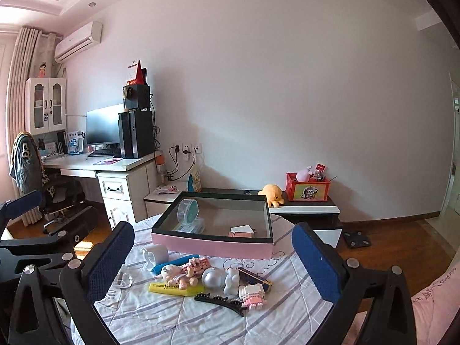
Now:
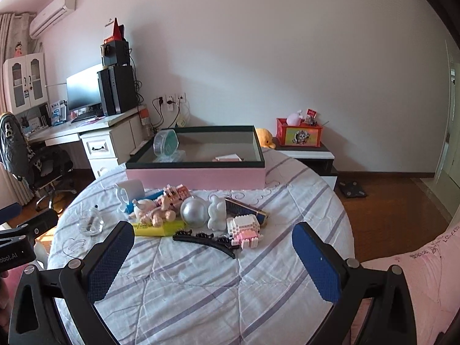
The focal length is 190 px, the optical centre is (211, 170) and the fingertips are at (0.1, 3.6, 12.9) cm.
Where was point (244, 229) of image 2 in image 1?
[252, 296]
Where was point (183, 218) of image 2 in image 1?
[203, 284]
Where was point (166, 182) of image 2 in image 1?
[188, 248]
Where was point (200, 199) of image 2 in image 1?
[218, 270]
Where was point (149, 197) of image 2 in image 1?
[174, 262]
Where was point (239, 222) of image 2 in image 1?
[249, 290]
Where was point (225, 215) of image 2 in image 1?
[238, 283]
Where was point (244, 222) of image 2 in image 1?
[252, 290]
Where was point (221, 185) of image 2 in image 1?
[235, 254]
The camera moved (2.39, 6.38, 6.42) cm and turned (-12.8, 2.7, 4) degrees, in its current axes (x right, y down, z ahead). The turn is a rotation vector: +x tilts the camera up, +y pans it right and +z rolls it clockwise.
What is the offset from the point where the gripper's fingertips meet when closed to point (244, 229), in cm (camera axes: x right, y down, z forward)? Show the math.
In image 1: (252, 296)
Lens distortion: too large to triangulate
Estimated depth ≈ 23.1 cm
Right of the camera ≈ 4.2 cm
Down from the camera ≈ 7.5 cm
From the fingertips = (right, down, depth) − fingertips = (4.2, 7.5, 23.1) − (0.1, 3.6, 12.9) = (4.1, 3.9, 10.2) cm
Between the fingers? no
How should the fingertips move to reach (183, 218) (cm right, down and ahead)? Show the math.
In image 1: (203, 284)
Lens distortion: too large to triangulate
Estimated depth ≈ 26.5 cm
Right of the camera ≈ -4.1 cm
Down from the camera ≈ 7.0 cm
From the fingertips = (right, down, depth) − fingertips = (-4.1, 7.0, 26.5) − (0.1, 3.6, 12.9) = (-4.2, 3.4, 13.6) cm
Between the fingers? no
